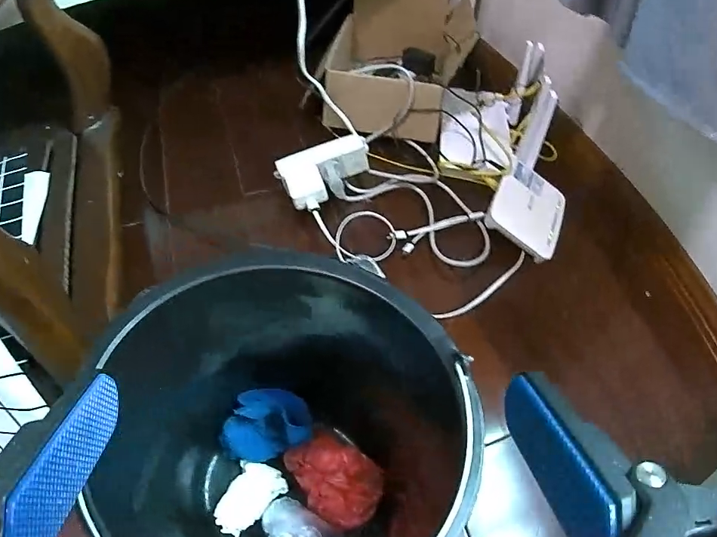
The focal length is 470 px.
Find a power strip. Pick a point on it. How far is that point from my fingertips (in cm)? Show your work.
Where the fingertips would meet: pixel (313, 366), depth ~ 12.9 cm
Power strip: pixel (319, 170), depth ~ 65.7 cm
Forward = object depth - fingertip depth = 65.7 - 12.9 = 52.8 cm
Right of the fingertips ~ 1.3 cm
Down from the fingertips ~ -13.4 cm
Total distance = sqrt(forward**2 + right**2 + down**2) = sqrt(52.8**2 + 1.3**2 + (-13.4)**2) = 54.5 cm
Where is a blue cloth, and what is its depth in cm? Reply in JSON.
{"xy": [265, 422], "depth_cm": 42.2}
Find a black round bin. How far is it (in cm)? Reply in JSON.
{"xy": [274, 256], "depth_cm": 31.2}
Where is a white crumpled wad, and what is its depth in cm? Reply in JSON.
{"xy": [248, 499], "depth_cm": 39.0}
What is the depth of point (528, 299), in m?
0.566
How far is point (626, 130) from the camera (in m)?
0.588
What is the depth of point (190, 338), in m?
0.332
